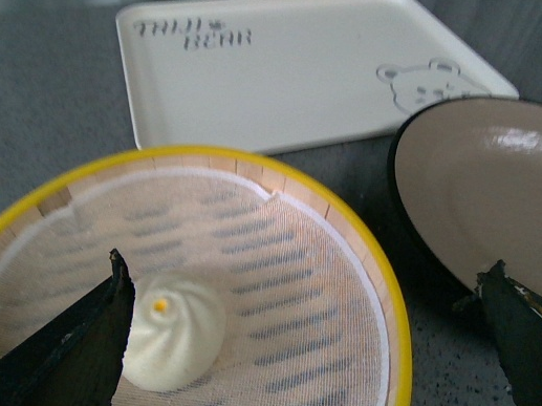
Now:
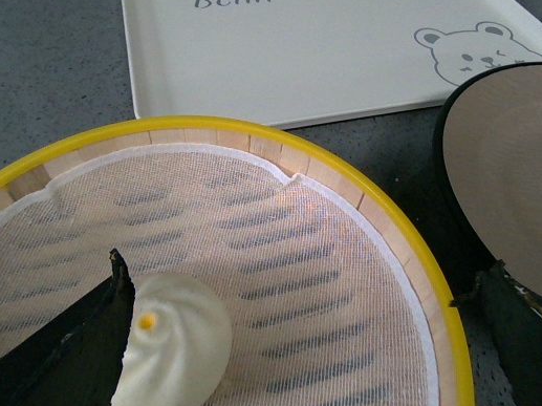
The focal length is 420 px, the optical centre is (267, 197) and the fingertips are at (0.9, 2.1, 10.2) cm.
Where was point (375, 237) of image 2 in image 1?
[340, 241]
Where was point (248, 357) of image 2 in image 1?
[239, 338]
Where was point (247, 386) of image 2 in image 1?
[239, 361]
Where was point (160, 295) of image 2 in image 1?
[169, 286]
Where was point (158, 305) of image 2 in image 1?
[168, 293]
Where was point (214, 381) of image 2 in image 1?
[213, 355]
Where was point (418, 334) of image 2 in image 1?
[374, 314]
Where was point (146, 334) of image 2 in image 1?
[159, 314]
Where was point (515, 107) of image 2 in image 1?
[456, 134]
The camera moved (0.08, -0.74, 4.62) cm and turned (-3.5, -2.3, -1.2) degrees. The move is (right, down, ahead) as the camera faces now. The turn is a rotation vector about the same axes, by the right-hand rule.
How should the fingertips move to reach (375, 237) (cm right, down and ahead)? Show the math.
Match in image 1: (340, 241)
Lens distortion: small
Corrected for the turn = (340, 241) rotated by (3.5, 2.3, 1.2) degrees = (356, 217)
Parallax in y = 217 - 237 = -20 px
Pixels from centre = 217 - 197 = 20 px
Depth = (focal length * move down - pixels from centre * move ahead) / parallax = (420 * (-0.74) - 20 * 4.62) / (-20) = (-310.8 - 92.4) / (-20) = -403.2 / (-20) = 20.2 cm
Right of the camera = (x - centre x) * depth / focal length = (375 - 267) * 20.2 / 420 = 5.2 cm
Down from the camera = (y - centre y) * depth / focal length = (237 - 197) * 20.2 / 420 = 1.9 cm
From the fingertips = (right, down, depth) - fingertips = (5.2, 1.9, 20.2) - (0.9, 2.1, 10.2) = (4.3, -0.2, 10.0) cm
Between the fingers? no
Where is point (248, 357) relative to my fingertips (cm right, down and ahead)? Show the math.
Match in image 1: (239, 338)
Lens distortion: small
Corrected for the turn = (239, 338) rotated by (3.5, 2.3, 1.2) degrees = (254, 309)
Parallax in y = 309 - 357 = -48 px
Pixels from centre = 309 - 197 = 112 px
Depth = (focal length * move down - pixels from centre * move ahead) / parallax = (420 * (-0.74) - 112 * 4.62) / (-48) = (-310.8 - 517.44) / (-48) = -828.24 / (-48) = 17.3 cm
Right of the camera = (x - centre x) * depth / focal length = (248 - 267) * 17.3 / 420 = -0.8 cm
Down from the camera = (y - centre y) * depth / focal length = (357 - 197) * 17.3 / 420 = 6.6 cm
From the fingertips = (right, down, depth) - fingertips = (-0.8, 6.6, 17.3) - (0.9, 2.1, 10.2) = (-1.7, 4.5, 7.1) cm
Between the fingers? no
